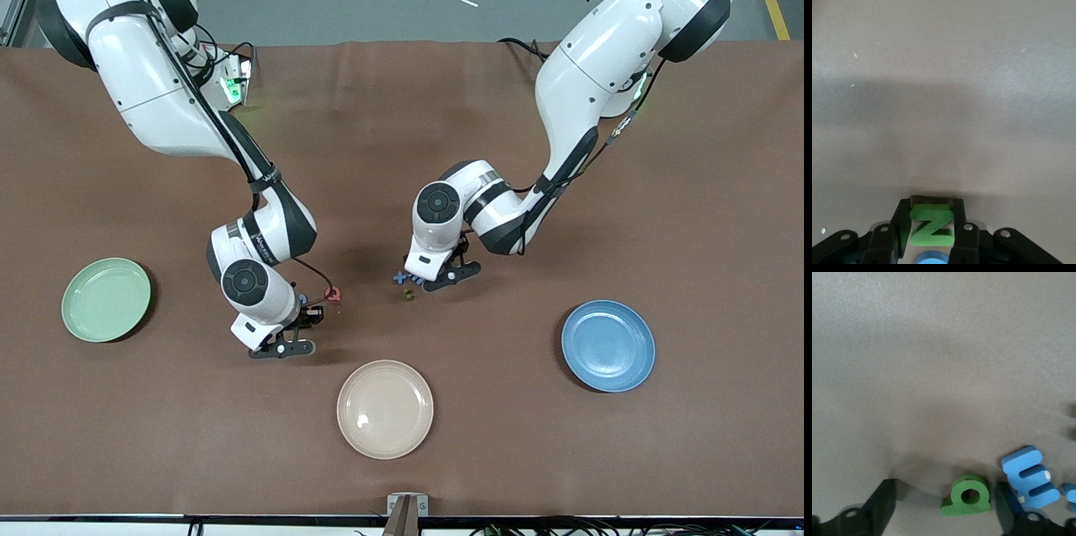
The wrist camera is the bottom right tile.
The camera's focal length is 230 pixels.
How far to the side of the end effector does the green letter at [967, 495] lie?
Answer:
Approximately 16 mm right.
